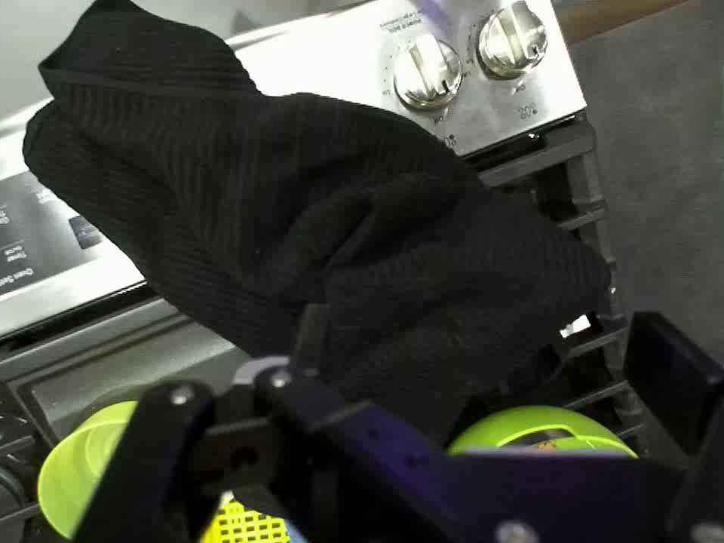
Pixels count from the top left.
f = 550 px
Q: Give an estimate of the distance between the surface at [556, 133] and the surface at [268, 466]. Use centimetres. Number only.
A: 41
Q: What's the distance between the surface at [222, 257] and the surface at [345, 228] in centimetres? Number only.
A: 9
Q: What's the depth of the surface at [134, 80] in this frame in centimetres? Number only.
A: 38
Q: What is the true 3D distance from the surface at [446, 212] to the surface at [443, 279] in centimetres? Number only.
A: 5
Q: Where along the depth axis is the surface at [222, 257], counting from the camera in centimetres? Number only.
A: 39
Q: Are the camera and the surface at [268, 466] separated by more than 20 centimetres? Return a boolean.
A: false
